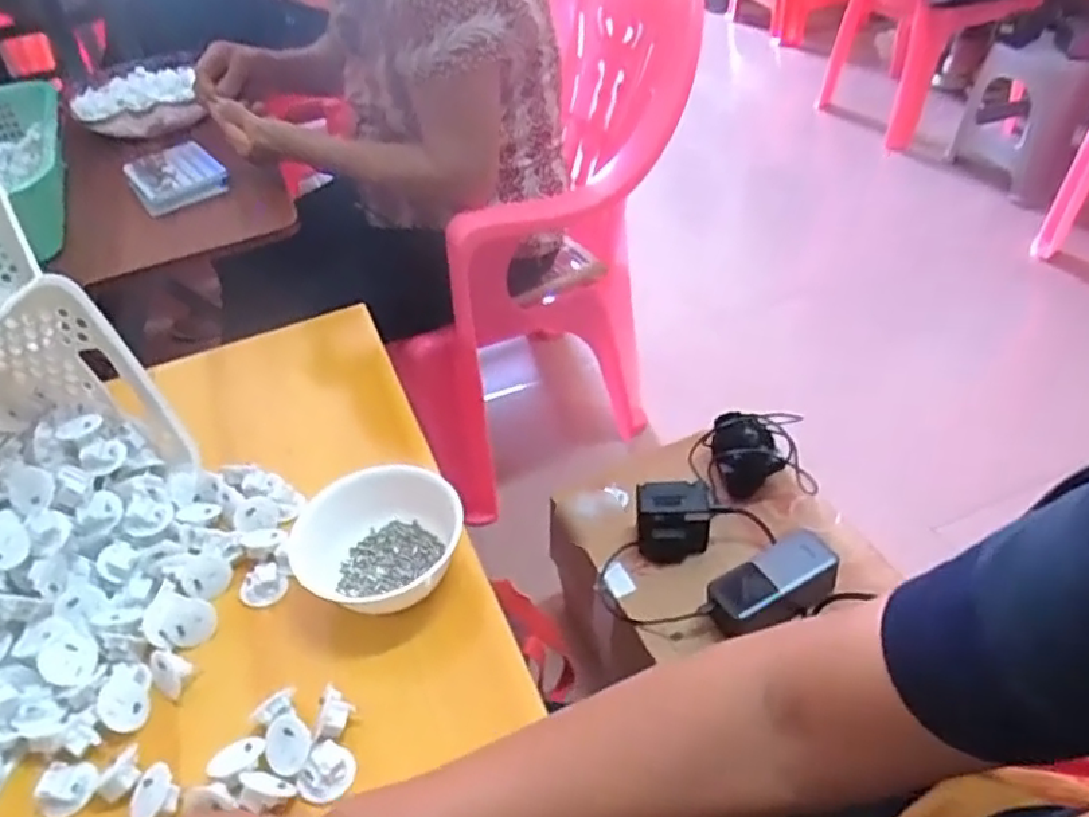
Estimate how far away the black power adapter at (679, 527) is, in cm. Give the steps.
Edges: (674, 480), (674, 563)
Physical size ≈ 9.0 cm
Size in the image = 563 − 480 = 83 px
Focal length ≈ 810 px
Distance from the camera = focal length × physical size ÷ size in the image = 810 × 9.0 ÷ 83 = 87.8 cm
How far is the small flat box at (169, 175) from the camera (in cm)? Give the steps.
Edges: (134, 193), (218, 161)
Physical size ≈ 11.5 cm
Size in the image = √((218 − 134)² + (193 − 161)²) = 90 px
Distance from the camera = focal length × physical size ÷ size in the image = 810 × 11.5 ÷ 90 = 103.5 cm
